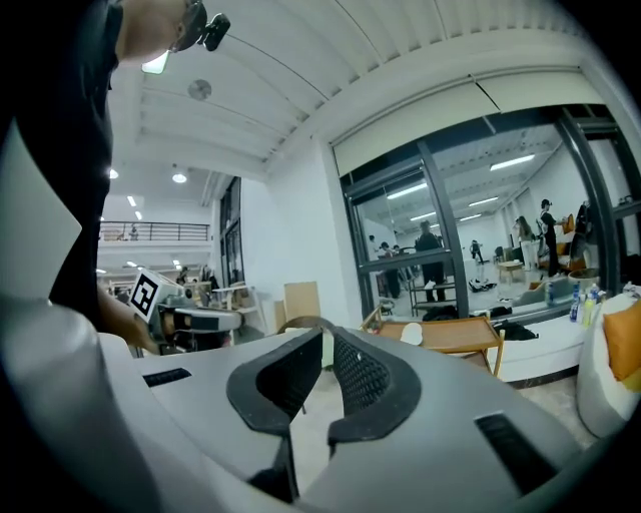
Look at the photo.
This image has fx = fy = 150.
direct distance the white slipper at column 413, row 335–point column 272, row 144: 2.7 m
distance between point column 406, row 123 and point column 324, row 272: 1.7 m
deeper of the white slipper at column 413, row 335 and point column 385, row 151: point column 385, row 151
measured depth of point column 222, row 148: 1.7 m
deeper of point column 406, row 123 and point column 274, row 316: point column 274, row 316
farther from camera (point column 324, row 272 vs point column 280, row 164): point column 280, row 164
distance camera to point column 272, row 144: 1.9 m
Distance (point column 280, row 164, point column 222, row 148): 0.9 m
